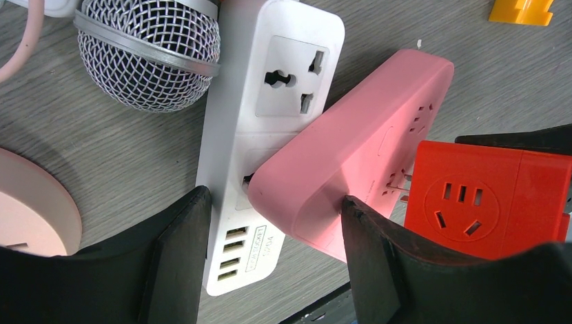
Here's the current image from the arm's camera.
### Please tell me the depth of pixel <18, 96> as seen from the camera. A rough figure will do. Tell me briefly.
The distance from the camera to pixel <18, 96> is 13 cm.

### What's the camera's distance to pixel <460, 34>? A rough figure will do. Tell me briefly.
The camera's distance to pixel <460, 34> comes out to 20 cm.

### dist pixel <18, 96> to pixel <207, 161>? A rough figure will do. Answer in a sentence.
The actual distance between pixel <18, 96> and pixel <207, 161> is close to 8 cm.

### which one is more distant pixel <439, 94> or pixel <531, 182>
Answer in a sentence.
Comparing pixel <531, 182> and pixel <439, 94>, the more distant object is pixel <439, 94>.

